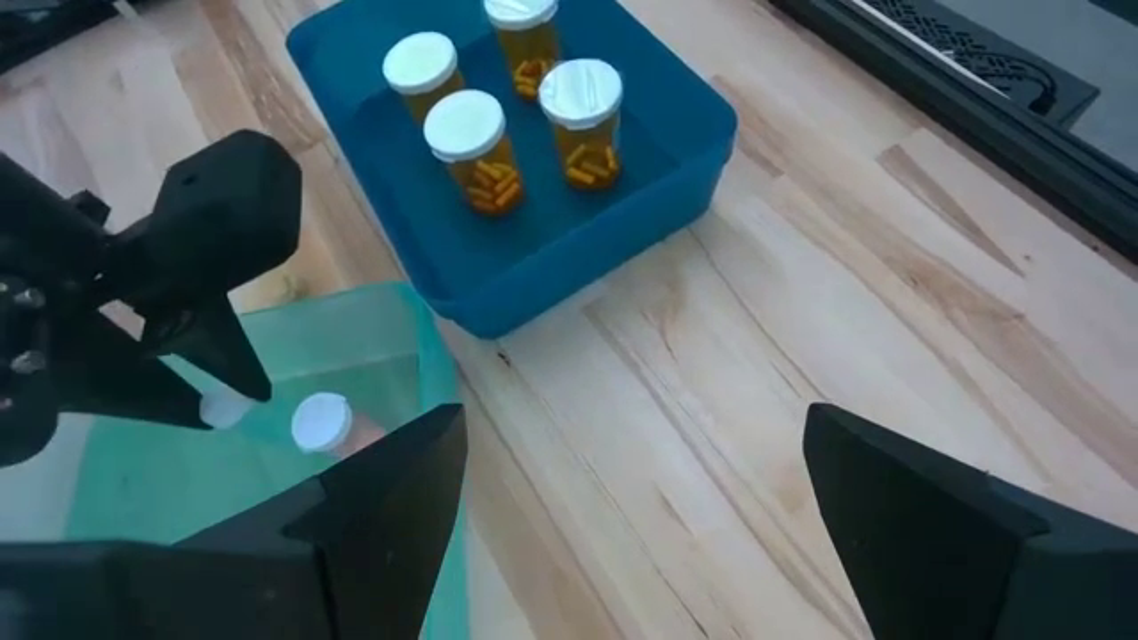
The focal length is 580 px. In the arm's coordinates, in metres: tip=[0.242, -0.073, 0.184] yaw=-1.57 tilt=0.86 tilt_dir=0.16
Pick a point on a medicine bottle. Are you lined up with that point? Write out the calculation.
Medicine bottle: at (464, 127)
Spot straight below the gripper: (671, 550)
Offset right in the picture ≈ -0.095 m
Offset up in the picture ≈ 0.211 m
Picture right, in the arm's axes = (cos(yaw), sin(yaw)) = (cos(-1.57), sin(-1.57)) = (0.001, -1.000)
Picture up, in the arm's axes = (-sin(yaw), cos(yaw)) = (1.000, 0.001)
Move = offset right × picture right + offset up × picture up = -0.095 × (0.001, -1.000) + 0.211 × (1.000, 0.001) = (0.211, 0.095) m
New position = tip + move = (0.242, -0.073) + (0.211, 0.095) = (0.453, 0.022) m
Distance to move = √(0.211² + 0.095²) = 0.231 m
Lined up (within 0.02 m)? 0.231 ≥ 0.02, so no
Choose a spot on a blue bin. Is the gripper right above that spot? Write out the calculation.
Blue bin: at (673, 139)
Spot straight below the gripper: (671, 550)
Offset right in the picture ≈ 0.018 m
Offset up in the picture ≈ 0.239 m
Picture right, in the arm's axes = (cos(yaw), sin(yaw)) = (cos(-1.57), sin(-1.57)) = (0.001, -1.000)
Picture up, in the arm's axes = (-sin(yaw), cos(yaw)) = (1.000, 0.001)
Move = offset right × picture right + offset up × picture up = 0.018 × (0.001, -1.000) + 0.239 × (1.000, 0.001) = (0.239, -0.018) m
New position = tip + move = (0.242, -0.073) + (0.239, -0.018) = (0.481, -0.091) m
Distance to move = √(0.239² + (-0.018)²) = 0.240 m
Lined up (within 0.02 m)? 0.240 ≥ 0.02, so no
